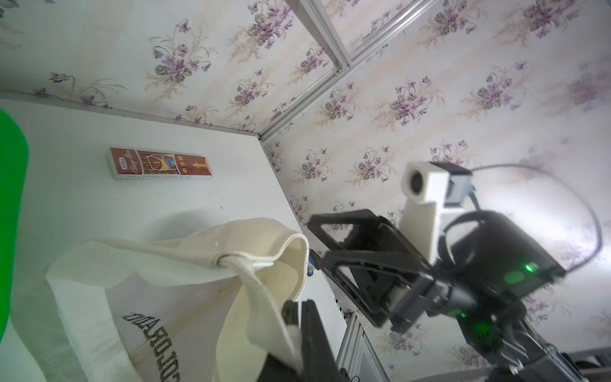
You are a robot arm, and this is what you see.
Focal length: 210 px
How much distance separates the camera from the point at (x=442, y=54)?
Roughly 633 mm.

Farther one, the point at (x=75, y=203) or the point at (x=462, y=324)?
The farther one is the point at (x=75, y=203).

Work out how far the point at (x=370, y=182) is from the camera's viewpoint.
That's 760 mm.

Estimate how far from the lens the point at (x=158, y=179) is.
Its depth is about 412 mm.

How far away from the viewer does the point at (x=297, y=185) sit?
863 mm from the camera.

